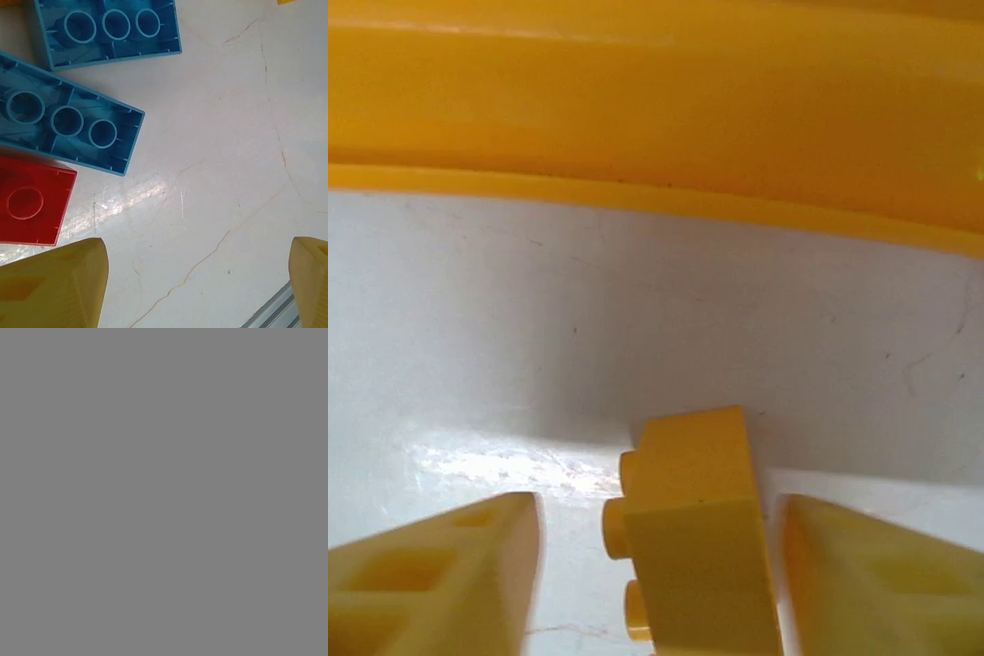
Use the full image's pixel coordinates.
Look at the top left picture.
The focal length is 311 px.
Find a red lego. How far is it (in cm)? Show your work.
Location: (3, 194)
Edge pixels: (5, 243), (8, 156)
Span in pixels = √((8 - 5)² + (243 - 156)²) = 87 px
Physical span ≈ 3.3 cm
Distance from the camera = focal length · physical span / span in pixels = 311 · 3.3 / 87 = 11.8 cm
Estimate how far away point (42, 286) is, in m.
0.066
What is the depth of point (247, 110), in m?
0.224
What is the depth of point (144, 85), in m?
0.170
